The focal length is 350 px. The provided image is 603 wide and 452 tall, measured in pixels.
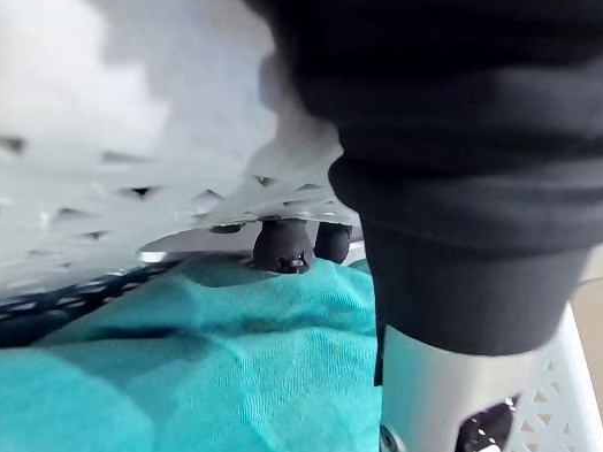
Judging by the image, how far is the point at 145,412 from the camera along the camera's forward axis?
117 mm

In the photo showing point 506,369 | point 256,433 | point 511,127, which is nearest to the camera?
point 511,127

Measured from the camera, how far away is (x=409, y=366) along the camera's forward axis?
0.082 m

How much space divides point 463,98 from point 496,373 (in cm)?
5.7

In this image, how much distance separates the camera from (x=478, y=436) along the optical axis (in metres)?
0.079

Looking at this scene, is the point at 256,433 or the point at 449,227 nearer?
the point at 449,227

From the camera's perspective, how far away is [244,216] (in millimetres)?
113

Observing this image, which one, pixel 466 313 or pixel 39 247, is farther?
pixel 39 247

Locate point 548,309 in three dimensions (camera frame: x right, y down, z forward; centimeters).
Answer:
(4.8, 1.6, 6.7)

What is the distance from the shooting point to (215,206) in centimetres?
9.7

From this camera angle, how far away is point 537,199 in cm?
5.6

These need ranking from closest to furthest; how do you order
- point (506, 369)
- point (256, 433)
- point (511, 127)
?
point (511, 127)
point (506, 369)
point (256, 433)

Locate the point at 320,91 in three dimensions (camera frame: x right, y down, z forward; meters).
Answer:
(0.003, -0.024, 0.063)

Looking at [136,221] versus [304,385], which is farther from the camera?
[304,385]

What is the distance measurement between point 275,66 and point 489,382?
0.077m

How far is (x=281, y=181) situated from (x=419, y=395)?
6.4 cm

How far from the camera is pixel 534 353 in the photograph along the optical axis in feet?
0.238

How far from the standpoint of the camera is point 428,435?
0.082m

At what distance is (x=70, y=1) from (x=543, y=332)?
94mm

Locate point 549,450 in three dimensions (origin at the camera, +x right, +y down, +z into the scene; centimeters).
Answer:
(9.9, 8.9, 13.5)

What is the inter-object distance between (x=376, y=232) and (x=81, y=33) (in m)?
0.058

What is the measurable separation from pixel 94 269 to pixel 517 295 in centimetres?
11.6

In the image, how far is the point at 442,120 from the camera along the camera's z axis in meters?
0.053
